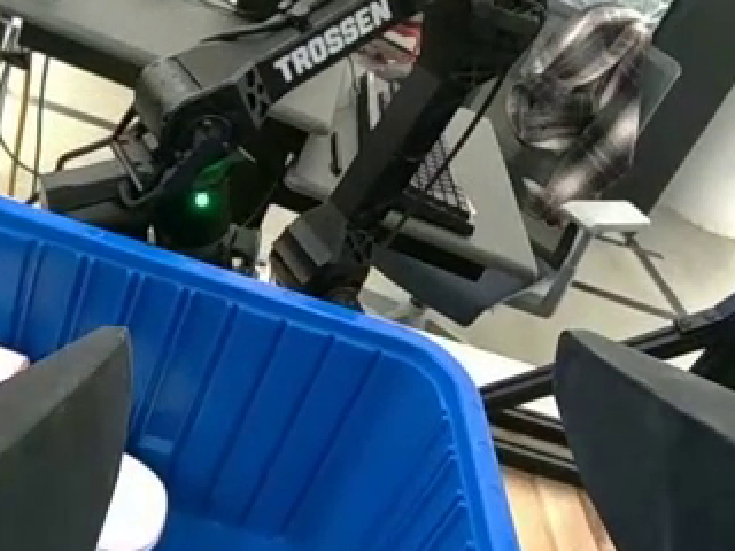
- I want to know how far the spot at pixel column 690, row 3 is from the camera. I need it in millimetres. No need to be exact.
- 3523 mm
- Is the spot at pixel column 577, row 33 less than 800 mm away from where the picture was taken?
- no
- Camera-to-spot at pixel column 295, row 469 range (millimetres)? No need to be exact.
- 522 mm
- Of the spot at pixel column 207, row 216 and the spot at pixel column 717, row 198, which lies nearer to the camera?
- the spot at pixel column 207, row 216
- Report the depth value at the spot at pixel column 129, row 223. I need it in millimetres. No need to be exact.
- 497 mm
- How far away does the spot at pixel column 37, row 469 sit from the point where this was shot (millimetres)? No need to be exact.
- 72 mm
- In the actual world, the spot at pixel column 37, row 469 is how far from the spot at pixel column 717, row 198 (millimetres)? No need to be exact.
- 4417 mm
